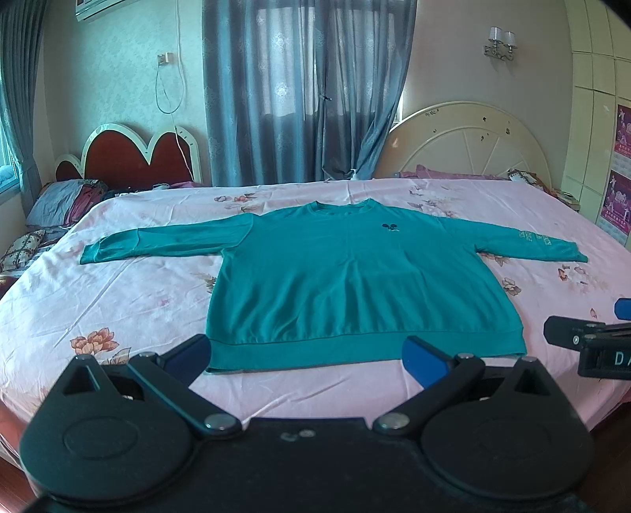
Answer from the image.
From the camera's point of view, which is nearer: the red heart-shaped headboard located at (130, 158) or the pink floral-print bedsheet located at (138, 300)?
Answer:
pink floral-print bedsheet
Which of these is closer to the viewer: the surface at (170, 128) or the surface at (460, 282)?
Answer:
surface at (460, 282)
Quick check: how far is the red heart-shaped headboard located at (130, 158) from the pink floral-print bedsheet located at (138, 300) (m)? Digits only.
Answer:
1.89
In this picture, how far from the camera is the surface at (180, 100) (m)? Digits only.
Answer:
1.68
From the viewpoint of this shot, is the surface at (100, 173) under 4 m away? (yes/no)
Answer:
Yes
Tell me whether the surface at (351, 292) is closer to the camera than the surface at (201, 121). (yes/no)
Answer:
Yes
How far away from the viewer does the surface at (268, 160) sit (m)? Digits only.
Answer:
1.92
